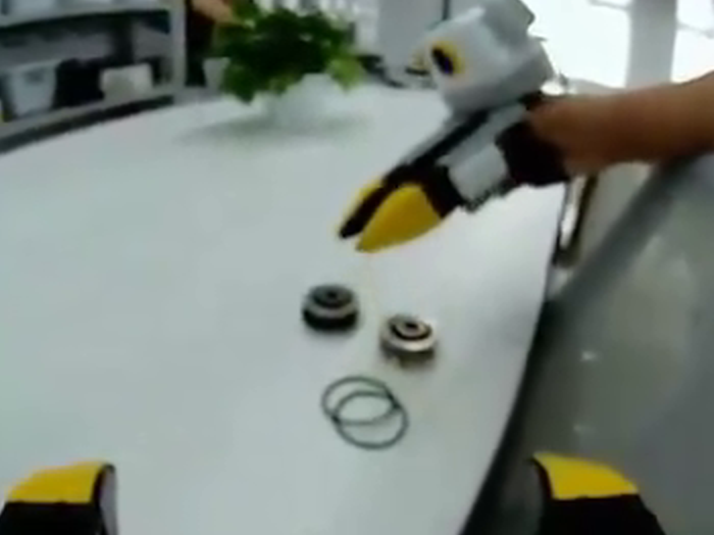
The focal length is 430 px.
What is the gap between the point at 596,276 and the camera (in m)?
0.324

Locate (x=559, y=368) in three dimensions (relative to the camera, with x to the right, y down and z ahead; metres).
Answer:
(0.155, 0.075, 0.296)

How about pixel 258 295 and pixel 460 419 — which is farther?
pixel 258 295

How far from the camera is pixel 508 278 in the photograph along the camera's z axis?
0.405 m

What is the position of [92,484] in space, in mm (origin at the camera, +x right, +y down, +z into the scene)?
(-63, 54, 81)

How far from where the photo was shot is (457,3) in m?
4.490

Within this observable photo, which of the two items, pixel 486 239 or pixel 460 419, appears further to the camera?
pixel 486 239

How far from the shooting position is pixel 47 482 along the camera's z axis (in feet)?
0.251

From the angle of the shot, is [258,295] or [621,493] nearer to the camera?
[621,493]

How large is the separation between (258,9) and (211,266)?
74.5 centimetres

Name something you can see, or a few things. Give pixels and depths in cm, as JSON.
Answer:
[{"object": "wheels", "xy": [329, 309], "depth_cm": 31.3}]

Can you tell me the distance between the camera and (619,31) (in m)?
3.758

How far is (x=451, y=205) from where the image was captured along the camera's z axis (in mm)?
260

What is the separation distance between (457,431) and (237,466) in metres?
0.129

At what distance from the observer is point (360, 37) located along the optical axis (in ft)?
13.614

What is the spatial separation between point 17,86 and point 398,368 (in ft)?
8.001

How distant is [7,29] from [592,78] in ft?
17.604

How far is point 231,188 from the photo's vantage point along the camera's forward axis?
58.1 cm
